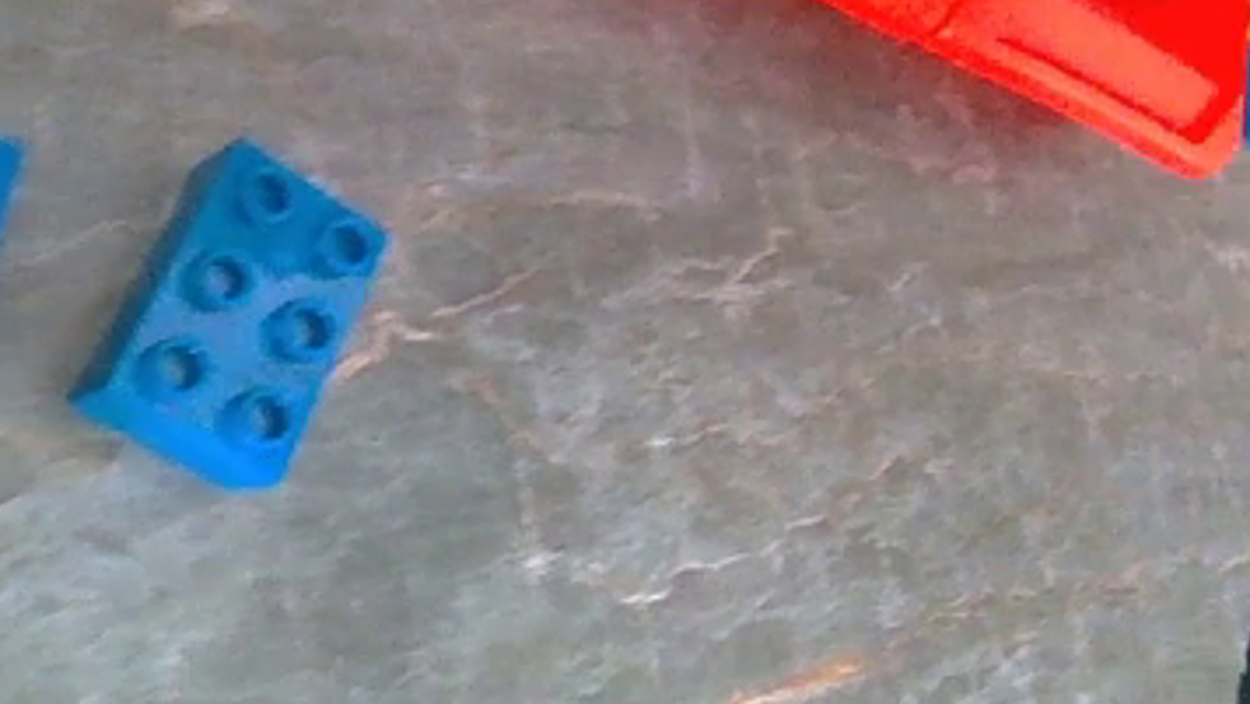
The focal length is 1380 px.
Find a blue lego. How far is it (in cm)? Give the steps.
Pixel: (215, 362)
Endpoints: (168, 454), (311, 185)
Span in pixels = √((311 − 168)² + (454 − 185)²) = 305 px
Actual span ≈ 4.9 cm
Distance = focal length × actual span ÷ span in pixels = 1380 × 4.9 ÷ 305 = 22.2 cm
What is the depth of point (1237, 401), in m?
0.421
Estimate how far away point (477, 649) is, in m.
0.250
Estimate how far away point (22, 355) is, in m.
0.216
